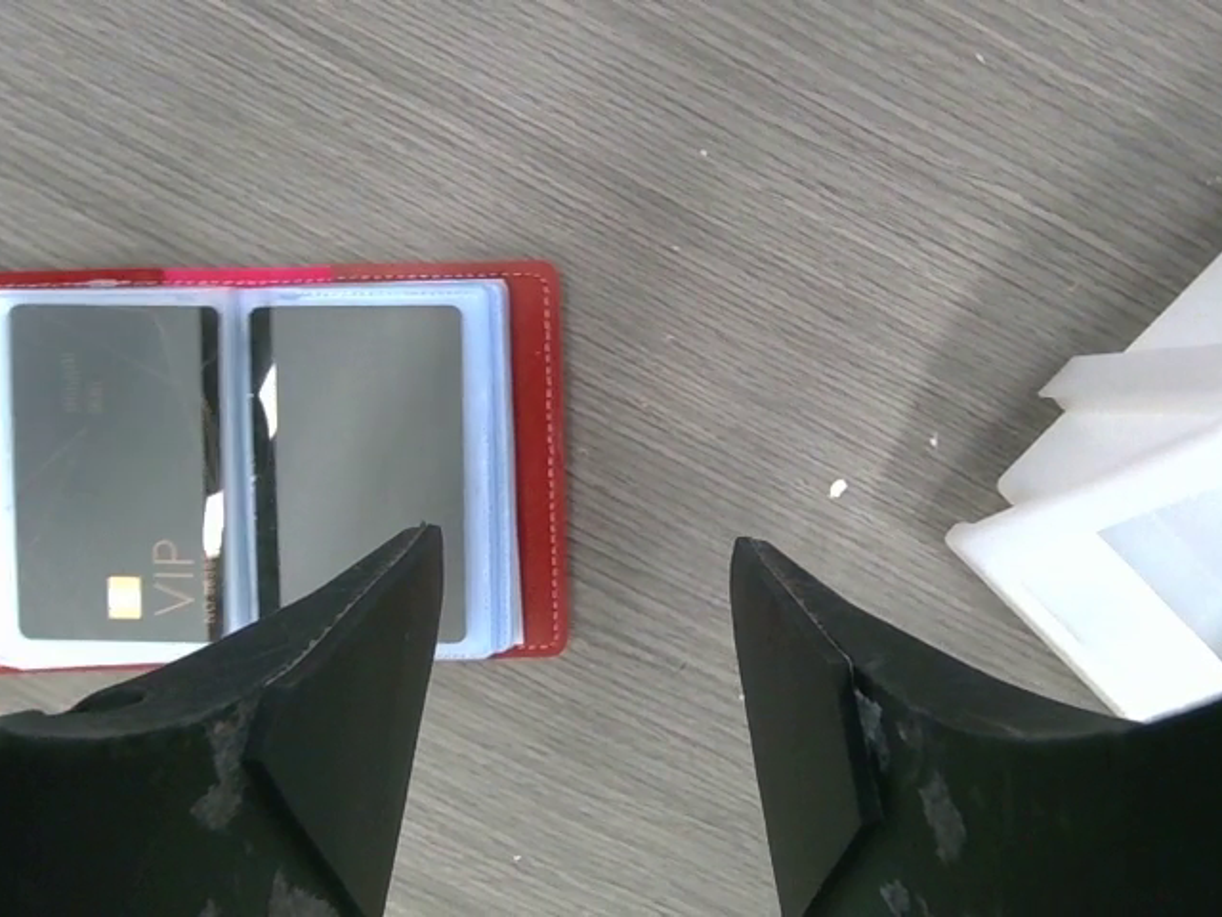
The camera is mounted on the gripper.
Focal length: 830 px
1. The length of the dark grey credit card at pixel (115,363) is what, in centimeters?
8.5 centimeters
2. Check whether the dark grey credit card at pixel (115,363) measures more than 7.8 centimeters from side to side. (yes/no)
no
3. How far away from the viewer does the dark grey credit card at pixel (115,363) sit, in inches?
8.1 inches
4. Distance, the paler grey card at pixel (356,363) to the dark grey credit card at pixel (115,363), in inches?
2.4 inches
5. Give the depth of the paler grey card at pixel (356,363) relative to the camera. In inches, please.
8.2 inches
